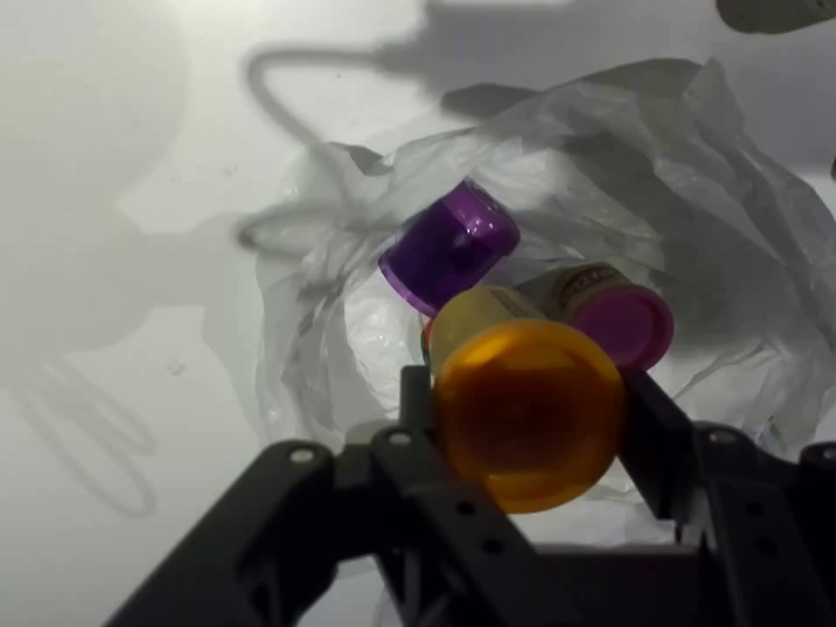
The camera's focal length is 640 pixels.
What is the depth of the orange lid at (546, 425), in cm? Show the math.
Physical span ≈ 4.7 cm
Opposite edges: (460, 347), (601, 475)
Span in the image = √((601 − 460)² + (475 − 347)²) = 190 px
Depth = focal length × physical span / span in the image = 640 × 4.7 / 190 = 15.8 cm
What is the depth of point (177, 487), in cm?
40.9
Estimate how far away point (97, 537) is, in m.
0.42
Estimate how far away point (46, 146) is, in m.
0.31
